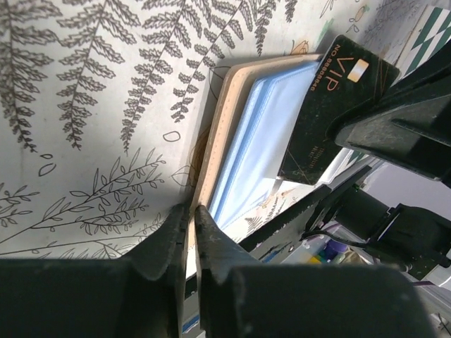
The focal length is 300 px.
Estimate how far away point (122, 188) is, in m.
0.111
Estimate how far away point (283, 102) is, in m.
0.147
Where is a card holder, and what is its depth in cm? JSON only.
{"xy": [231, 105], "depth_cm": 11.8}
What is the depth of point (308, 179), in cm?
21.5
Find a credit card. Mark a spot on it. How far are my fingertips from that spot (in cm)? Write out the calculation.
Where the fingertips would meet: pixel (190, 210), depth ≈ 14.9 cm
Credit card: pixel (330, 105), depth ≈ 17.7 cm
Ahead = object depth − fingertip depth = 17.7 − 14.9 = 2.8 cm
Right of the fingertips ≈ 8.2 cm
Down from the fingertips ≈ -5.8 cm
Distance = √(ahead² + right² + down²) = √(2.8² + 8.2² + (-5.8)²) = 10.4 cm
